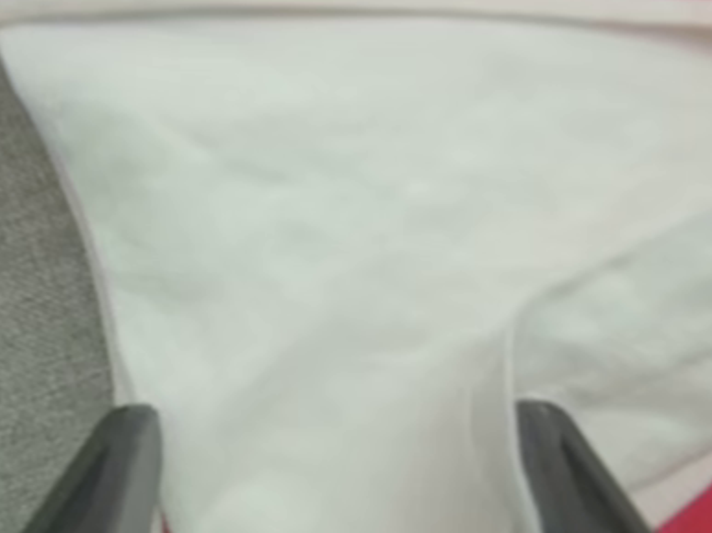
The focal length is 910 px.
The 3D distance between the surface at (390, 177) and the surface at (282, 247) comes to 2 cm.
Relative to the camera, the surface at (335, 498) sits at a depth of 11 cm.
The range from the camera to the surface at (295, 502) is 11 cm.
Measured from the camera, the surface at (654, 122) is 13 cm away.
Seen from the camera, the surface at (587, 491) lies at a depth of 9 cm.
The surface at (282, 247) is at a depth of 12 cm.
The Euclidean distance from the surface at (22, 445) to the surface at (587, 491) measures 8 cm.
